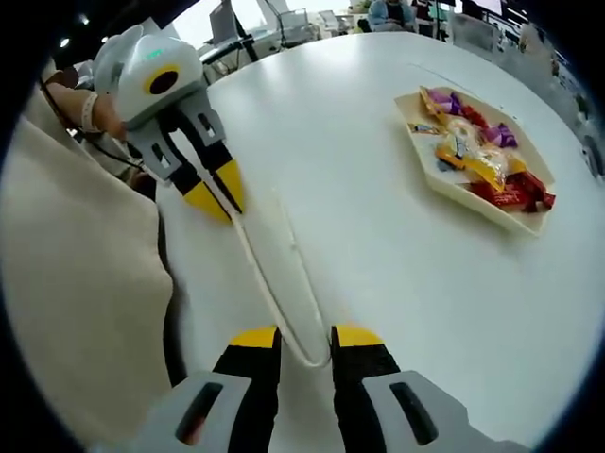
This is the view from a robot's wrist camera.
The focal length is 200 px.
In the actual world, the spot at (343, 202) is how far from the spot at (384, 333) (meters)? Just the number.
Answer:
0.107
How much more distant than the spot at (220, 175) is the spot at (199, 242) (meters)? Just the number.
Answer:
0.027
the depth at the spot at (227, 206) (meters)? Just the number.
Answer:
0.181
